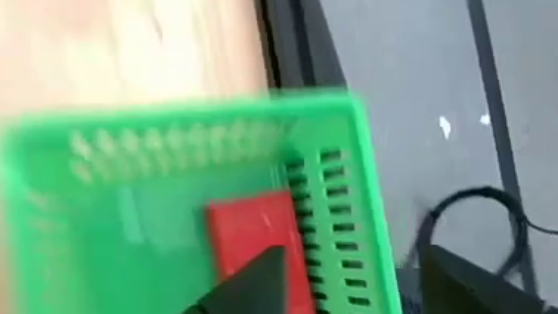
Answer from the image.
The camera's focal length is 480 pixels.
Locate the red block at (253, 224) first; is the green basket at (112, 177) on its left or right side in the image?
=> left
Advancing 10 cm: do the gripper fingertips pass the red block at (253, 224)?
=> yep
